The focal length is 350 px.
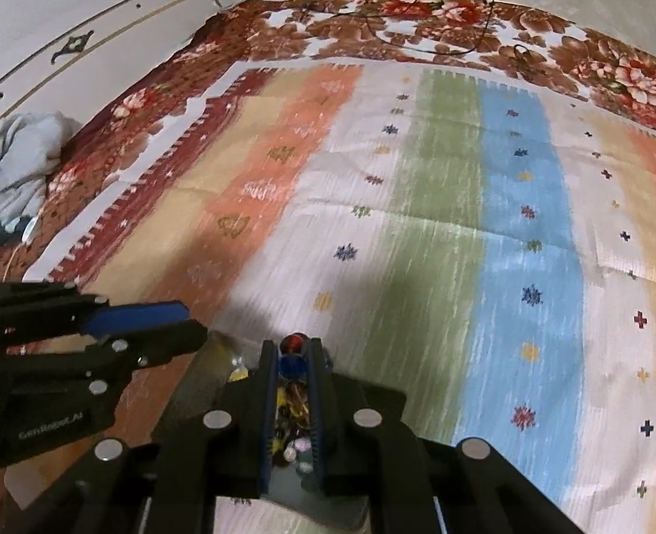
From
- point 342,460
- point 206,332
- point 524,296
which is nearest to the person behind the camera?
point 342,460

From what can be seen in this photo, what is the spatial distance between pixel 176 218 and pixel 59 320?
0.944ft

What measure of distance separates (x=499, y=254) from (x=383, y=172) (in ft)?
0.57

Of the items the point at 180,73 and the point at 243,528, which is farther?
the point at 180,73

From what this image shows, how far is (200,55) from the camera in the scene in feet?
2.50

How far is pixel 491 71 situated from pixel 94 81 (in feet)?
3.09

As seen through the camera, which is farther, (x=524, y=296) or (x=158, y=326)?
(x=524, y=296)

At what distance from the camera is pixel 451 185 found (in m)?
0.39

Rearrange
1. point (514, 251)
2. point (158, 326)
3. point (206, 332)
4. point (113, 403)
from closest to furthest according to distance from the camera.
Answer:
1. point (113, 403)
2. point (158, 326)
3. point (206, 332)
4. point (514, 251)

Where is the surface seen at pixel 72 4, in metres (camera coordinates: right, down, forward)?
(-0.656, -0.712, 0.540)

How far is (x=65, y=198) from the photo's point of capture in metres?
0.46

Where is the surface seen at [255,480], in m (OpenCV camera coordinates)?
(-0.014, 0.045, 0.063)

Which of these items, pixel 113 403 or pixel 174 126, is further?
pixel 174 126

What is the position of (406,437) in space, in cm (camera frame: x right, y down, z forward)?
(1.9, 3.9, 7.3)

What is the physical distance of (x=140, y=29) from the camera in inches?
29.06

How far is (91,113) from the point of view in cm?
67.6

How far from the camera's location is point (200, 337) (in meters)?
0.17

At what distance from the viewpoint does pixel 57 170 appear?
0.52m

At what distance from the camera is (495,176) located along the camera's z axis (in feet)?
1.30

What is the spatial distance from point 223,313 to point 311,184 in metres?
0.19

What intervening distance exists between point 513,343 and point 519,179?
8.85 inches

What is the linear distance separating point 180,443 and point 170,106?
719mm

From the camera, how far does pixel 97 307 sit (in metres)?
0.15
